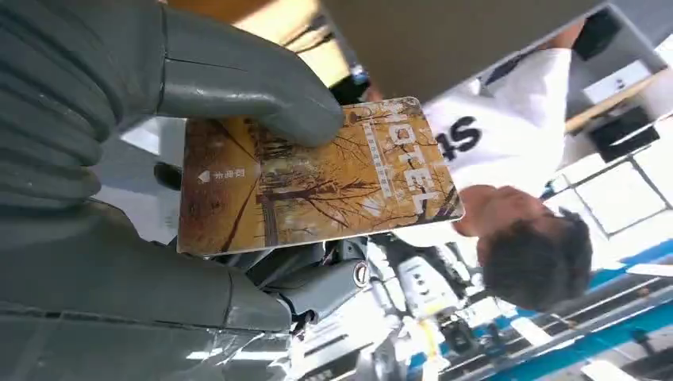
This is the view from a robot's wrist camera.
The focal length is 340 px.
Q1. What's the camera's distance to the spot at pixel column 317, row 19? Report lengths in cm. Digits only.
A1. 51.8

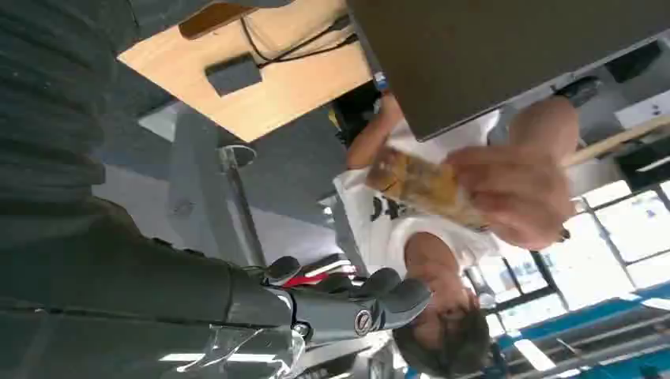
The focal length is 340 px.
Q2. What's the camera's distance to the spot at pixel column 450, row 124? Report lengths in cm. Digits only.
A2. 29.3

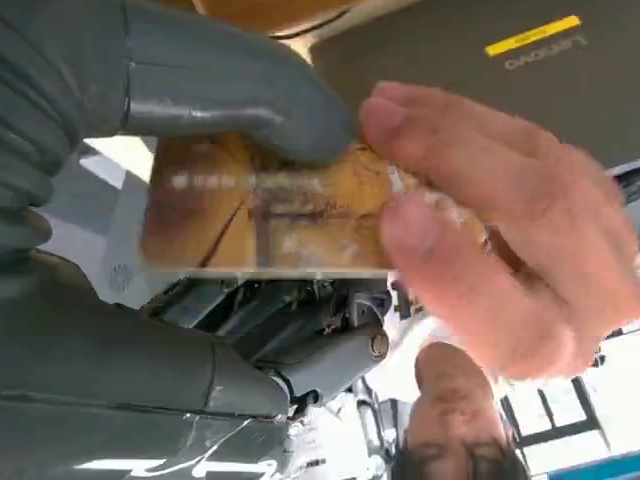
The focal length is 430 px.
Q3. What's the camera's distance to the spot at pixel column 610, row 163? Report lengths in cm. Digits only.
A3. 27.2

